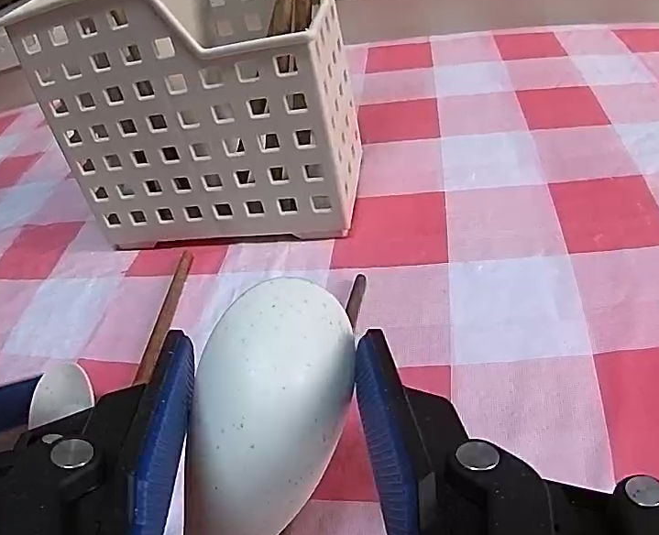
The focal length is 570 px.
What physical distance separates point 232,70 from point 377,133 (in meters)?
0.15

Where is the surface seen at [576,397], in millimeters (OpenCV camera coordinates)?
(91, 49, 190)

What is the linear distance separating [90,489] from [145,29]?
20.1 centimetres

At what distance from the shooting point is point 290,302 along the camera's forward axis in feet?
0.40

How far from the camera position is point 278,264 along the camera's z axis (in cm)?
27.8

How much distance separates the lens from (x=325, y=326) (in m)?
0.12

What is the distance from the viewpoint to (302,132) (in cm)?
24.5

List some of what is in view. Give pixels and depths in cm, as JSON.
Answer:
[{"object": "perforated utensil basket", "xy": [198, 137], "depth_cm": 25.1}, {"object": "white speckled spoon", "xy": [262, 412], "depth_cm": 10.9}]

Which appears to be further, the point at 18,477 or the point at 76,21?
the point at 76,21

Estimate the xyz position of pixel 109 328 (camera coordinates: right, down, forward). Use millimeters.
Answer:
(-107, 32, 263)

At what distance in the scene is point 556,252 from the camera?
0.810 feet

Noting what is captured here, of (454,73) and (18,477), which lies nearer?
(18,477)

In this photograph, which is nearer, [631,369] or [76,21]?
[631,369]

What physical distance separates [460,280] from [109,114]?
18.0cm

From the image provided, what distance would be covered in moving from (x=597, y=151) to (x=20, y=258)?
36.1 centimetres

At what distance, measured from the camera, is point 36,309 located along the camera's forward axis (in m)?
0.28

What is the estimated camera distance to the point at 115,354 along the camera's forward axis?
0.25m

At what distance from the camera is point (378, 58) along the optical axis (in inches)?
17.93
